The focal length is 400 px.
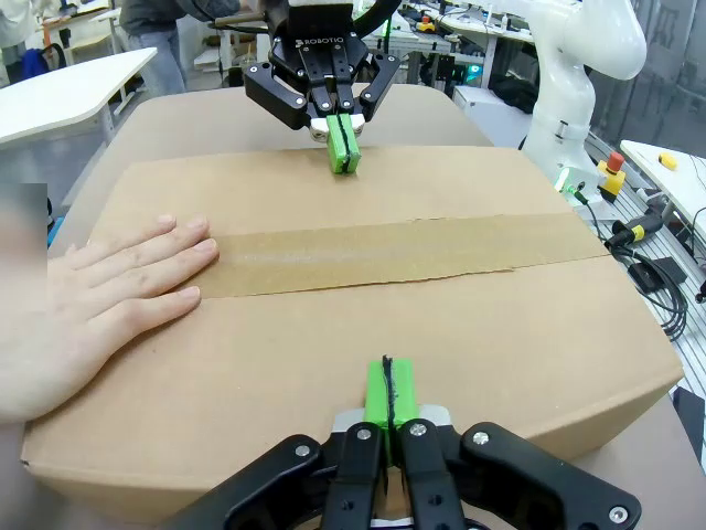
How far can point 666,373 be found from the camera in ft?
0.558

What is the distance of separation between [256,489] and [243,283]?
5.15 inches

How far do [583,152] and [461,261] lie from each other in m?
0.616

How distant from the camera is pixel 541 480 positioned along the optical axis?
0.078m

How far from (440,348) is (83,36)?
3.977 meters

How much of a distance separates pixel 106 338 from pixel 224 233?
99 mm

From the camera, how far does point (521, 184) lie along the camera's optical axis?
0.953ft

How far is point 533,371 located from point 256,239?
0.166 m

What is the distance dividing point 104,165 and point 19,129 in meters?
0.453

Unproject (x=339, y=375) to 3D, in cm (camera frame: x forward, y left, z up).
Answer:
(16.7, 0.5, -4.6)

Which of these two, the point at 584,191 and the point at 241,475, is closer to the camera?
the point at 241,475

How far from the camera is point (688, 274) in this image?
609 millimetres

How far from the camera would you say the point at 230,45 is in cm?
327.6

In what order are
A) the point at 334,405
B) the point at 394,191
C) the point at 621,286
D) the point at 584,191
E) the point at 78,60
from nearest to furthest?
the point at 334,405 → the point at 621,286 → the point at 394,191 → the point at 584,191 → the point at 78,60

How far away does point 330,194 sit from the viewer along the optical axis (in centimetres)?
26.4

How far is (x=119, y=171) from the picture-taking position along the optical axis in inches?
18.50

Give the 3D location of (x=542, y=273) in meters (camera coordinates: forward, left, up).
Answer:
(0.219, -0.114, -0.002)

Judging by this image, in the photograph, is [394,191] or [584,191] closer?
[394,191]

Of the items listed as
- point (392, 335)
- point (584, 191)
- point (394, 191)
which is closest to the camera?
point (392, 335)

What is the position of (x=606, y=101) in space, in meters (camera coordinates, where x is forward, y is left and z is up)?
(2.814, -2.282, 1.499)

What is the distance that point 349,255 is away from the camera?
0.222 metres

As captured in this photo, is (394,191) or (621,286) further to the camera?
(394,191)

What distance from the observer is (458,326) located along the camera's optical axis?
0.190 m
